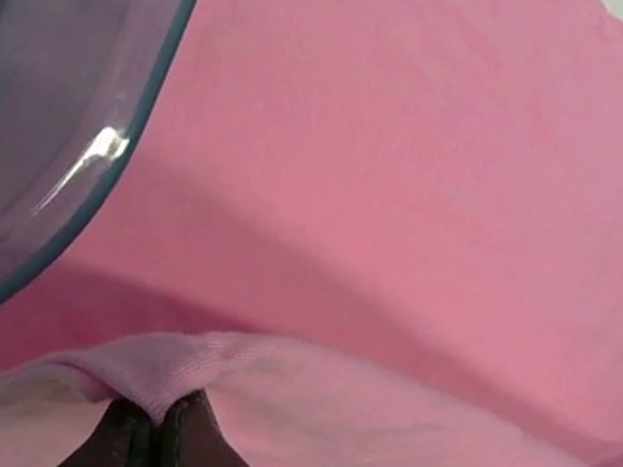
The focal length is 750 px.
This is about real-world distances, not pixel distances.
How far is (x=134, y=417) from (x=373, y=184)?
8.56 inches

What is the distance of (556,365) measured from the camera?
0.428 meters

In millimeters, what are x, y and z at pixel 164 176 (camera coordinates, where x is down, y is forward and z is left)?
(-20, 255, 51)

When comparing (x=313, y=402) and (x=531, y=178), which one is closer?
(x=313, y=402)

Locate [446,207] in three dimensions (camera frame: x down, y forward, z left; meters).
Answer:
(-0.011, 0.348, -0.059)

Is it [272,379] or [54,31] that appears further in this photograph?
[272,379]

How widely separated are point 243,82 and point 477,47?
4.84 inches

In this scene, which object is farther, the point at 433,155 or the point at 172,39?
the point at 433,155

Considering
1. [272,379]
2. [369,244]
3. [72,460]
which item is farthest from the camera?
[369,244]

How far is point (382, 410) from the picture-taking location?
0.332m

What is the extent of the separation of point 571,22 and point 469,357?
0.551 feet

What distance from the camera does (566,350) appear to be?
0.431 metres

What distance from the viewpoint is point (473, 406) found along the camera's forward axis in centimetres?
38.4

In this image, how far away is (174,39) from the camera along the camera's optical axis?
0.158 meters

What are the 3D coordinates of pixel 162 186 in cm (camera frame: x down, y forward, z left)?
(-1.6, 25.5, 5.1)

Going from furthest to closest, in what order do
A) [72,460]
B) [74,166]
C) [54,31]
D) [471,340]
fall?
1. [471,340]
2. [54,31]
3. [74,166]
4. [72,460]

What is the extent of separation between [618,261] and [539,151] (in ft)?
0.346

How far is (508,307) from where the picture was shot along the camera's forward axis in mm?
391

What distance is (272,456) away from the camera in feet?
0.969

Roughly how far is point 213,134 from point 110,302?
0.069m

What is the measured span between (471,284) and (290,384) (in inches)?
4.68

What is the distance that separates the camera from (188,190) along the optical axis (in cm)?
26.2

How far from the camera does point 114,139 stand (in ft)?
0.502
